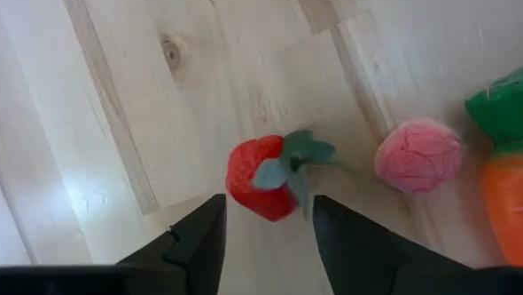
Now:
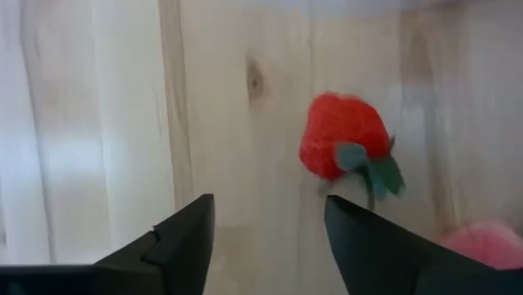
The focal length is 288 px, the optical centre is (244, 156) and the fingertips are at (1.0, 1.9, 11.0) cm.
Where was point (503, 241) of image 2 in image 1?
[422, 129]
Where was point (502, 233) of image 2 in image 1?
[422, 124]
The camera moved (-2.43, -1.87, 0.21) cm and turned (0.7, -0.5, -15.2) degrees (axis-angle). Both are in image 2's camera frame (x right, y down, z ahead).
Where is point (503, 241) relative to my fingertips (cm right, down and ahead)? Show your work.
Match in image 1: (422, 129)
Lens distortion: small
Without the rotation = (422, 129) rotated by (-0.7, 0.5, 15.2) degrees = (426, 181)
Shift in x = 426 - 503 = -77 px
Pixels from centre = 426 - 244 = 182 px
Depth = (focal length * move right - pixels from centre * move ahead) / shift = (288 * (-2.43) - 182 * 0.21) / (-77) = (-699.84 - 38.22) / (-77) = -738.06 / (-77) = 9.6 cm
Right of the camera = (x - centre x) * depth / focal length = (503 - 244) * 9.6 / 288 = 8.6 cm
Down from the camera = (y - centre y) * depth / focal length = (241 - 156) * 9.6 / 288 = 2.8 cm
From the fingertips = (right, down, depth) - fingertips = (8.6, 2.8, 9.6) - (1.0, 1.9, 11.0) = (7.6, 0.9, -1.4) cm
Between the fingers? no
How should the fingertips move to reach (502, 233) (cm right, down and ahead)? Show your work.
Match in image 1: (422, 124)
Lens distortion: small
Without the rotation = (422, 124) rotated by (-0.7, 0.5, 15.2) degrees = (427, 176)
Shift in x = 427 - 502 = -75 px
Pixels from centre = 427 - 244 = 183 px
Depth = (focal length * move right - pixels from centre * move ahead) / shift = (288 * (-2.43) - 183 * 0.21) / (-75) = (-699.84 - 38.43) / (-75) = -738.27 / (-75) = 9.8 cm
Right of the camera = (x - centre x) * depth / focal length = (502 - 244) * 9.8 / 288 = 8.8 cm
Down from the camera = (y - centre y) * depth / focal length = (233 - 156) * 9.8 / 288 = 2.6 cm
From the fingertips = (right, down, depth) - fingertips = (8.8, 2.6, 9.8) - (1.0, 1.9, 11.0) = (7.8, 0.7, -1.2) cm
Between the fingers? no
